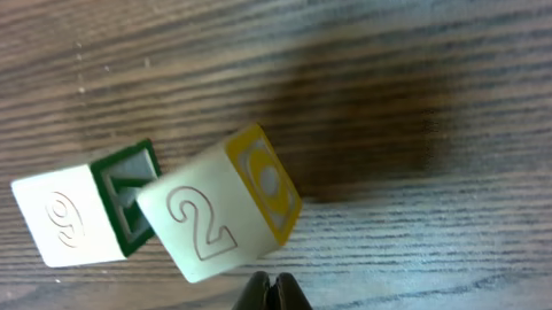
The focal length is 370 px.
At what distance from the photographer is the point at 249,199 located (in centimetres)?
8.8

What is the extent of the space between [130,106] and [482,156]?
0.360 ft

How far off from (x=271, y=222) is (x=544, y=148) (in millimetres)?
75

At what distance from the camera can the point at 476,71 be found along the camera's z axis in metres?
0.10

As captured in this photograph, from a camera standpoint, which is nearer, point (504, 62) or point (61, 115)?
point (504, 62)

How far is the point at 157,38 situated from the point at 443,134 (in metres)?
0.09

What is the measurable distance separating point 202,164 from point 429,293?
0.08 meters

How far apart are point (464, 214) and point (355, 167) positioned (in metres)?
0.03

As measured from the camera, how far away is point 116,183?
10.8 centimetres

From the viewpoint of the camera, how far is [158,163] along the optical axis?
12.8 cm

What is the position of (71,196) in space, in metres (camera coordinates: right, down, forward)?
(-0.057, 0.012, 0.103)

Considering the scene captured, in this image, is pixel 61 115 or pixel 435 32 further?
pixel 61 115

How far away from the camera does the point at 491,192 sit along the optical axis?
0.344 ft

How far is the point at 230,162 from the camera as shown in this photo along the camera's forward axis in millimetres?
87

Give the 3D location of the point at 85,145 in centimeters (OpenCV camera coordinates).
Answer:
(-6.9, -0.4, 13.4)

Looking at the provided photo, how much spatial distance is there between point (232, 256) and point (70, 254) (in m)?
0.05

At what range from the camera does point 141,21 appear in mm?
115

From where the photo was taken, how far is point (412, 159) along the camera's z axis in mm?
108

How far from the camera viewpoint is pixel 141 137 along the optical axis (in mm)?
127

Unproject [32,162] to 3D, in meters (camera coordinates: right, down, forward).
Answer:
(-0.095, 0.003, 0.142)
